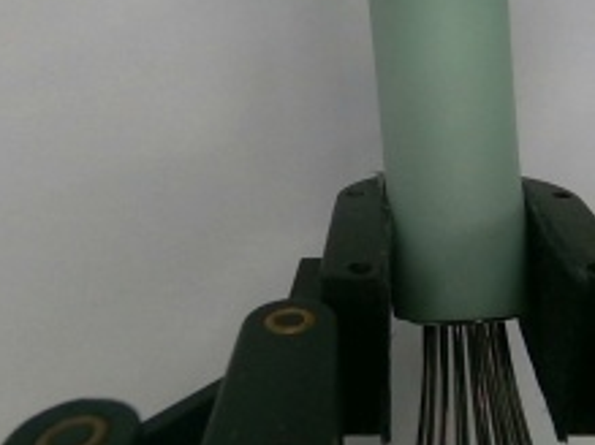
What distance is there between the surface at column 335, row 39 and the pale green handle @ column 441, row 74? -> 6.7 cm.
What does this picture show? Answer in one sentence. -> A dark gripper holds a pale green cylindrical handle with thin metal wires coming out of its lower end, against a plain grey background.
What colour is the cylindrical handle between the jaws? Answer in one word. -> Green
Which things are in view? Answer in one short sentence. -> A dark gripper, a pale green handle with metal wires, and a plain grey background are in view.
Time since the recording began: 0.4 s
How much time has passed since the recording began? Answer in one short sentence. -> 0.4 s have passed since the recording began.
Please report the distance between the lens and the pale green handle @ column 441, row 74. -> 8.0 cm.
